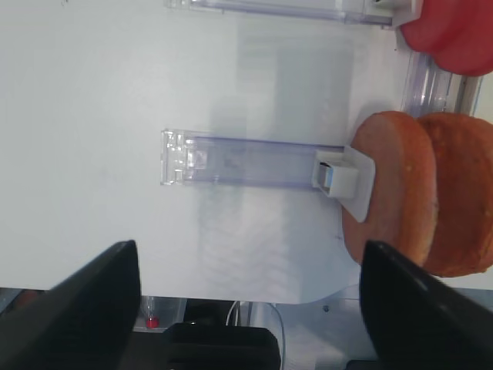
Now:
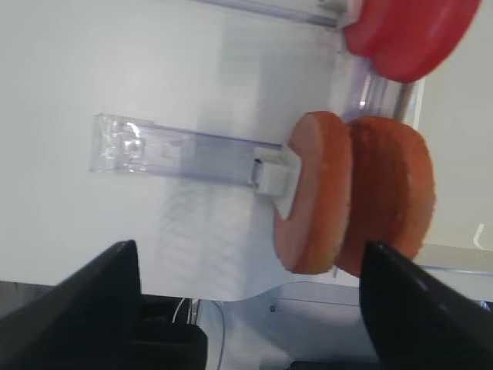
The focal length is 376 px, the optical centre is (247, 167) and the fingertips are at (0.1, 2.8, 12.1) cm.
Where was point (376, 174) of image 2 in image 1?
[454, 172]
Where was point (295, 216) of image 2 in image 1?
[373, 218]
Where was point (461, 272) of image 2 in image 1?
out of view
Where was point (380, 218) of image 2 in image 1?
[464, 216]
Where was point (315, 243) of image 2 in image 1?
[404, 245]
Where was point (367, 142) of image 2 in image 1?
[440, 140]
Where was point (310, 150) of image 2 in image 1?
[384, 151]
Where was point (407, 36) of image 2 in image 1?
[479, 30]
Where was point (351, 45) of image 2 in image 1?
[412, 42]
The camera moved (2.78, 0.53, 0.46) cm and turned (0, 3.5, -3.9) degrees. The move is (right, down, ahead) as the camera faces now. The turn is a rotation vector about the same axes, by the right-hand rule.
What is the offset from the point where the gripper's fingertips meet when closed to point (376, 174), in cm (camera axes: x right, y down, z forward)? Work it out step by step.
In image 1: (454, 172)
Lens distortion: small
Corrected for the turn = (454, 172) rotated by (0, -3.5, 3.9) degrees = (424, 185)
Parallax in x = 424 - 376 = 48 px
Pixels from centre = 424 - 247 = 177 px
Depth = (focal length · move right - pixels from centre · move ahead) / parallax = (376 · 2.78 - 177 · 0.46) / 48 = (1045.28 - 81.42) / 48 = 963.86 / 48 = 20.1 cm
Right of the camera = (x - centre x) · depth / focal length = (376 - 247) · 20.1 / 376 = 6.9 cm
Down from the camera = (y - centre y) · depth / focal length = (174 - 167) · 20.1 / 376 = 0.4 cm
Offset = (right, down, depth) - fingertips = (6.9, 0.4, 20.1) - (0.1, 2.8, 12.1) = (6.8, -2.4, 8.0) cm
Between the fingers? no
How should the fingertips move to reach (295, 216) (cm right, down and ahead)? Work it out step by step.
In image 1: (373, 218)
Lens distortion: small
Corrected for the turn = (373, 218) rotated by (0, -3.5, 3.9) degrees = (344, 225)
Parallax in x = 344 - 295 = 49 px
Pixels from centre = 344 - 247 = 97 px
Depth = (focal length · move right - pixels from centre · move ahead) / parallax = (376 · 2.78 - 97 · 0.46) / 49 = (1045.28 - 44.62) / 49 = 1000.66 / 49 = 20.4 cm
Right of the camera = (x - centre x) · depth / focal length = (295 - 247) · 20.4 / 376 = 2.6 cm
Down from the camera = (y - centre y) · depth / focal length = (216 - 167) · 20.4 / 376 = 2.7 cm
Offset = (right, down, depth) - fingertips = (2.6, 2.7, 20.4) - (0.1, 2.8, 12.1) = (2.5, -0.1, 8.3) cm
Between the fingers? no
